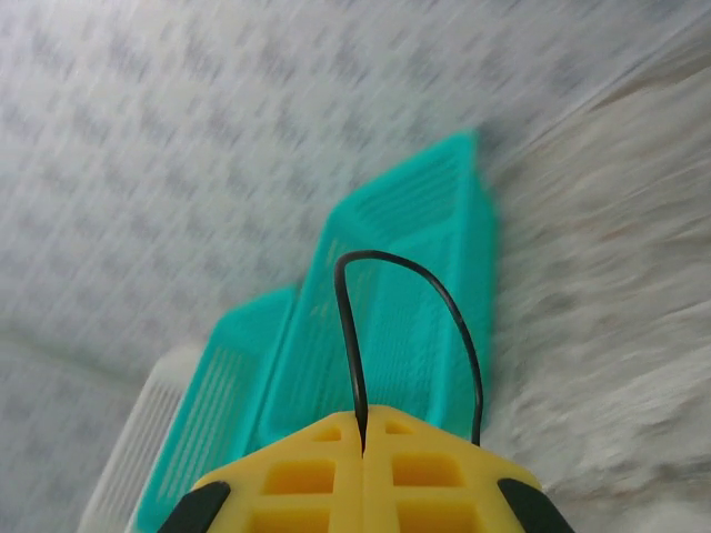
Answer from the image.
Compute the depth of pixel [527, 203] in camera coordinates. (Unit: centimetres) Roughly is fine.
Depth: 51 centimetres.

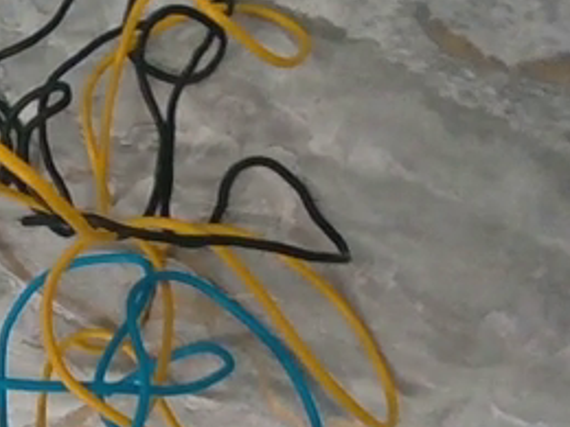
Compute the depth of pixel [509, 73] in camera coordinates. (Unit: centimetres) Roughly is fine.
Depth: 16 centimetres.

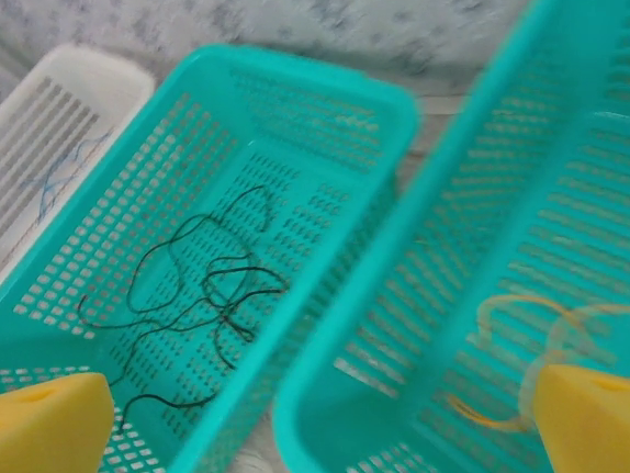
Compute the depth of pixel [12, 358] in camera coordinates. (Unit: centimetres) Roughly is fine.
Depth: 36 centimetres.

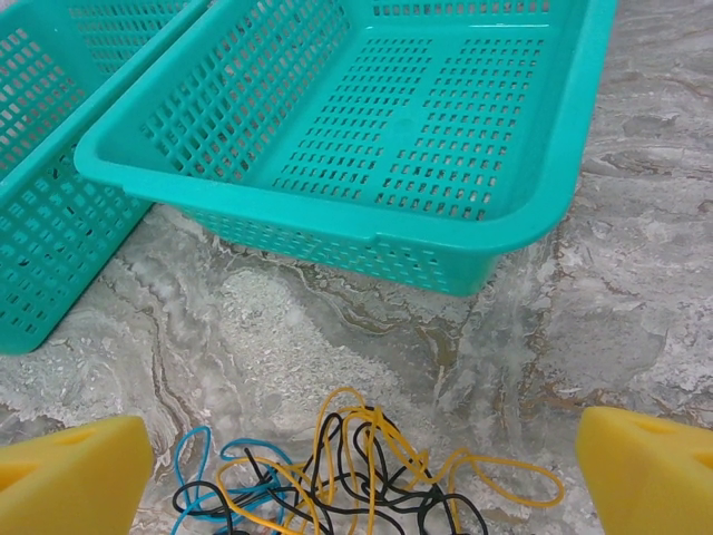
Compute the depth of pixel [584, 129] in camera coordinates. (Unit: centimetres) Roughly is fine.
Depth: 17 centimetres.

